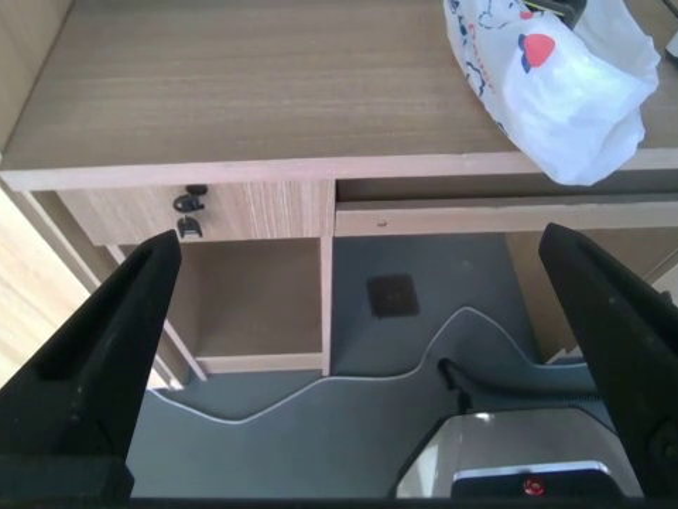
Question: how far away is point (514, 316) from the camera in this shot
Answer: roughly 117.0 centimeters

Question: Which has the larger depth value, point (497, 313) or point (310, 464)?
Answer: point (497, 313)

Question: Which one's further back, point (349, 36) or point (351, 307)?
Answer: point (351, 307)

Question: What's the distance to point (523, 323) from the camera position?
Answer: roughly 116.1 centimeters

Question: If I'm looking through this camera, how far away is point (411, 369)?
Answer: roughly 108.2 centimeters

Question: Distance, point (523, 323) to point (497, 313)?
Answer: roughly 6.2 centimeters

